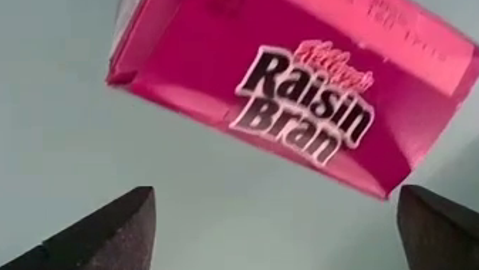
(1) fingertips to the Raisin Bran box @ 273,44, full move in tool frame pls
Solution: 0.6cm to the left, 4.1cm up and 1.5cm back, relative to the hand.
